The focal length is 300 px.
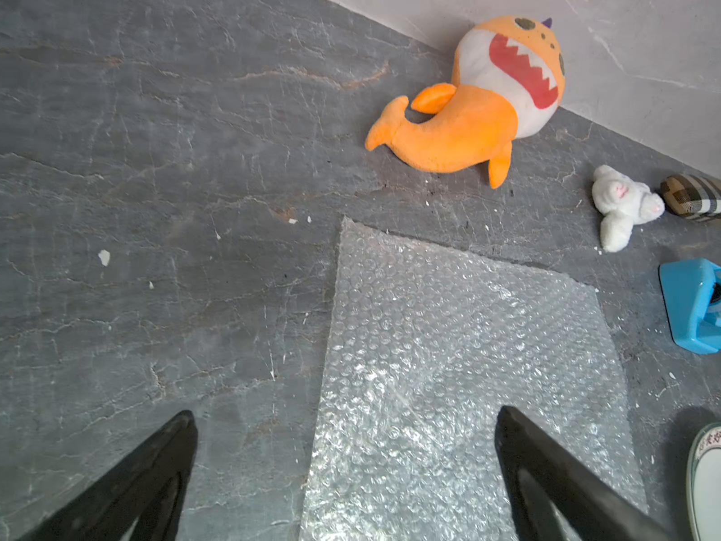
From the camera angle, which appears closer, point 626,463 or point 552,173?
point 626,463

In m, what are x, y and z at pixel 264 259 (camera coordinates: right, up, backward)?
(-0.075, 0.008, -0.231)

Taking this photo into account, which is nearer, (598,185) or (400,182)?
(400,182)

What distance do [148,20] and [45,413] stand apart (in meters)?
0.297

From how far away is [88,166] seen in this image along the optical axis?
0.671ft

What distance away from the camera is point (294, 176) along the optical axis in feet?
0.856

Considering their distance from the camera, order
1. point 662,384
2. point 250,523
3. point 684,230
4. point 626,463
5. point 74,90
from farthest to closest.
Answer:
point 684,230 → point 662,384 → point 626,463 → point 74,90 → point 250,523

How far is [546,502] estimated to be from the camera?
0.078 metres

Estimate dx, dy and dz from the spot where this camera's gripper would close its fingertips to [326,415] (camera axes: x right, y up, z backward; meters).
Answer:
(-0.020, -0.047, -0.118)

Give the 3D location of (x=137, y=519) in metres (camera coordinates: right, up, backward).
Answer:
(-0.057, -0.059, -0.075)

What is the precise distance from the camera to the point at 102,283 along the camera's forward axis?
0.188 metres

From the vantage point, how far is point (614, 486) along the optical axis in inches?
11.22

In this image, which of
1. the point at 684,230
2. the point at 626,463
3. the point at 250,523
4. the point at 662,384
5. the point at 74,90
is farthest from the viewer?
the point at 684,230

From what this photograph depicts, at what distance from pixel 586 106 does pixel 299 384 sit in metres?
0.542

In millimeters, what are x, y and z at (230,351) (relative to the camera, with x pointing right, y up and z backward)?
(-89, -52, -204)

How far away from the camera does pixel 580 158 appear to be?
433 mm

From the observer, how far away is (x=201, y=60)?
26.1cm

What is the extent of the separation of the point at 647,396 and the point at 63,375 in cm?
50.7

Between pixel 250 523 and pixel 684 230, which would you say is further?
pixel 684 230

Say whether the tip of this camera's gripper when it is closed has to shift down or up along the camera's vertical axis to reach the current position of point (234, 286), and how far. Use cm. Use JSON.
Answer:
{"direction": "up", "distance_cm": 3.7}

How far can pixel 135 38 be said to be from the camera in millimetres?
244

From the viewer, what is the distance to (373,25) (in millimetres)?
358

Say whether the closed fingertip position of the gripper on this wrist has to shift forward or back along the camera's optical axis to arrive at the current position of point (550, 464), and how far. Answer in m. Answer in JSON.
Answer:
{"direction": "back", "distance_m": 0.019}

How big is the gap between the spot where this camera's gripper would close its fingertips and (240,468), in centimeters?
13.4

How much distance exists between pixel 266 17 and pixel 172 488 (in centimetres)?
37.5

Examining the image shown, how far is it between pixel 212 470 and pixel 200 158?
20.9 centimetres

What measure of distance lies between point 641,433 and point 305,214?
0.384 m
